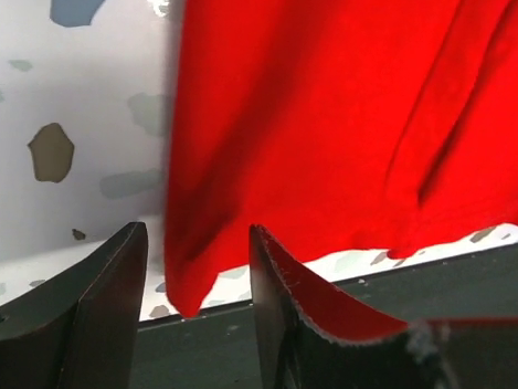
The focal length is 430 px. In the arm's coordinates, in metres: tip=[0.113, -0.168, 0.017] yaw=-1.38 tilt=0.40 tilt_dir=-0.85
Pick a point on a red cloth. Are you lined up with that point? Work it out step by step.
Red cloth: pixel (371, 100)
Spot straight below the gripper: (192, 222)
Offset right in the image ~ 0.068 m
Offset up in the image ~ 0.035 m
Image right, in the arm's axes = (cos(yaw), sin(yaw)) = (cos(-1.38), sin(-1.38)) = (0.190, -0.982)
Image up, in the arm's axes = (-sin(yaw), cos(yaw)) = (0.982, 0.190)
Move = offset right * image right + offset up * image up = 0.068 * (0.190, -0.982) + 0.035 * (0.982, 0.190) = (0.047, -0.060) m
Goal = tip + move = (0.113, -0.168) + (0.047, -0.060) = (0.160, -0.228) m
Length of the move = sqrt(0.047**2 + (-0.060)**2) = 0.076 m
Lined up (within 0.02 m)? 0.076 >= 0.02, so no
